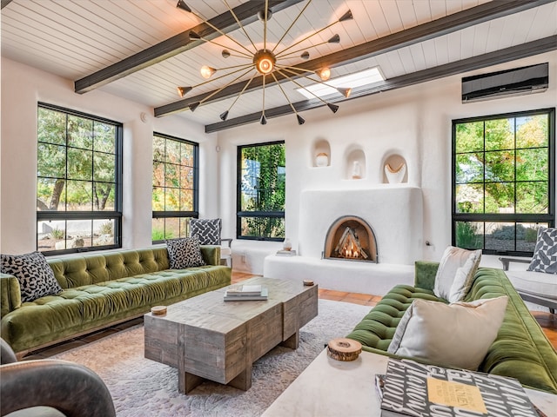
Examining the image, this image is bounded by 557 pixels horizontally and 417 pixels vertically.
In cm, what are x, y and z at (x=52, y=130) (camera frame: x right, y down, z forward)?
(-280, -97, 387)

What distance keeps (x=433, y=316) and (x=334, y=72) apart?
343 cm

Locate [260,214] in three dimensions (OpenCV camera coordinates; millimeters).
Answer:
(-342, 108, 5977)

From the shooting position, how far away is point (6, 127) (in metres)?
3.24

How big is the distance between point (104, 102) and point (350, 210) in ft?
12.5

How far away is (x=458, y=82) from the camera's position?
4199 mm

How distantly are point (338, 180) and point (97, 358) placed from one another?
392 centimetres

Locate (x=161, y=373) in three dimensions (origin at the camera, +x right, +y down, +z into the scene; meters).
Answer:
(-0.82, 1.16, 2.19)

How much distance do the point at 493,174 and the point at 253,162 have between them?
12.9 ft

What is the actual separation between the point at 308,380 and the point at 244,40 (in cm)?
308

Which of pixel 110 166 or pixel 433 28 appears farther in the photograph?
pixel 110 166

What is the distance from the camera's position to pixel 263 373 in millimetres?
2191

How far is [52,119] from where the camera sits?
387 cm

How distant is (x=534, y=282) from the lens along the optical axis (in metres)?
3.13

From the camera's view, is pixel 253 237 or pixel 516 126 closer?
pixel 516 126

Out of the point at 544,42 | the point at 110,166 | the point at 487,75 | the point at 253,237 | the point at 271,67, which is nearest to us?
the point at 271,67

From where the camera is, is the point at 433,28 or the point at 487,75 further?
the point at 487,75

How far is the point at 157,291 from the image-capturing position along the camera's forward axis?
3180mm

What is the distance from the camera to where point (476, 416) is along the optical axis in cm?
70

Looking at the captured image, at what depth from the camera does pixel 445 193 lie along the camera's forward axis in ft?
14.2

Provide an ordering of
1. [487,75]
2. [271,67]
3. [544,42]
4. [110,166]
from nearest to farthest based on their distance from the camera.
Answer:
1. [271,67]
2. [544,42]
3. [487,75]
4. [110,166]

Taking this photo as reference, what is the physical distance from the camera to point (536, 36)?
322 centimetres

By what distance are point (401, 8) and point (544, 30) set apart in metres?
1.71
